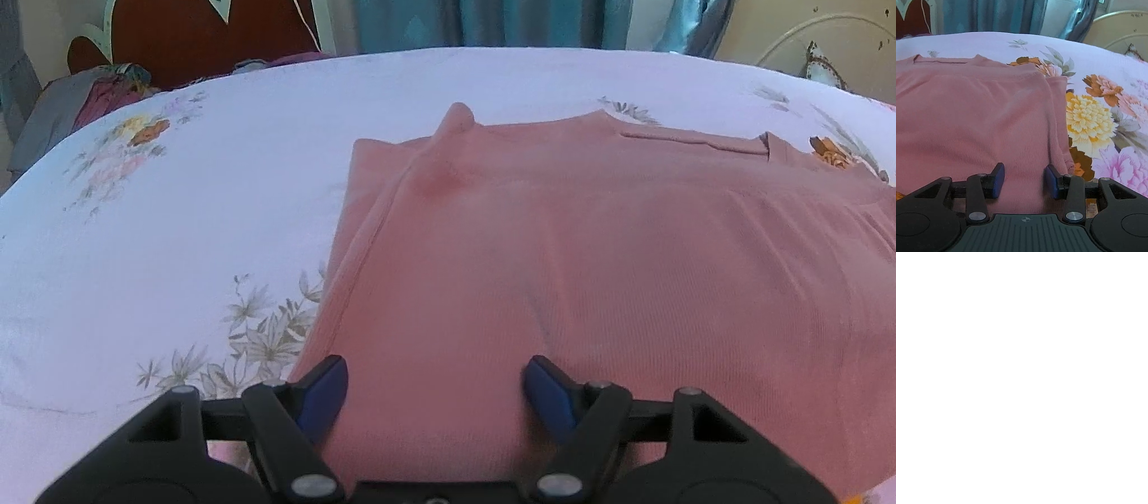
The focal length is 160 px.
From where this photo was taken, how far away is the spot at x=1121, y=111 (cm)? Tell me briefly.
It's about 26.4cm away.

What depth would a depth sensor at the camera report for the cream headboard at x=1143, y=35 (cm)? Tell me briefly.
It's about 98.9cm away.

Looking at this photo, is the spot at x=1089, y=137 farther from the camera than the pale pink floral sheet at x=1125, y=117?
no

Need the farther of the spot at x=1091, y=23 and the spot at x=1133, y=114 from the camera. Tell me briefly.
the spot at x=1091, y=23

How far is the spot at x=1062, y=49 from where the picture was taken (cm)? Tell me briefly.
It's 42.1cm away.

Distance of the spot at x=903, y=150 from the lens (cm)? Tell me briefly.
14.1cm or so.

